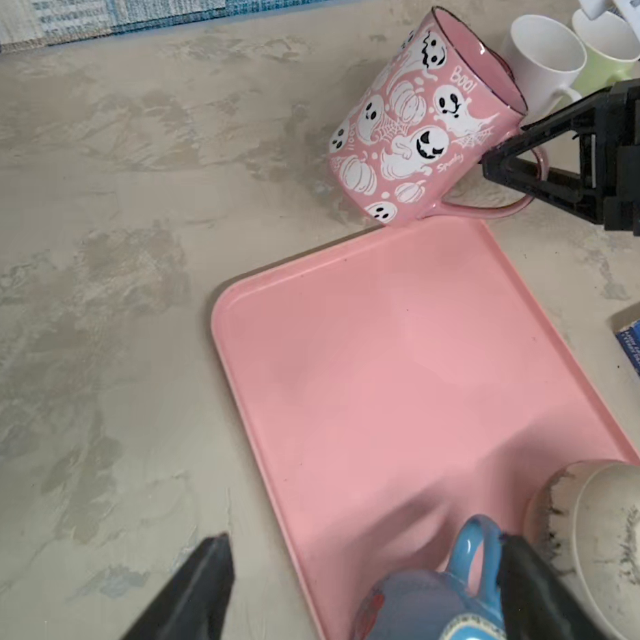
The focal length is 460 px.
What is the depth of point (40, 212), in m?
0.380
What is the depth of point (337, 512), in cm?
31.4
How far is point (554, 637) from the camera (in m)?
0.065
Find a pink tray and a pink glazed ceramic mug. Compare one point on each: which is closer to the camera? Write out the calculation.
Pink tray: pixel (412, 389), depth ~ 36.6 cm
Pink glazed ceramic mug: pixel (440, 107), depth ~ 27.5 cm
Comparison: 27.5 < 36.6
Closer to the camera: pink glazed ceramic mug
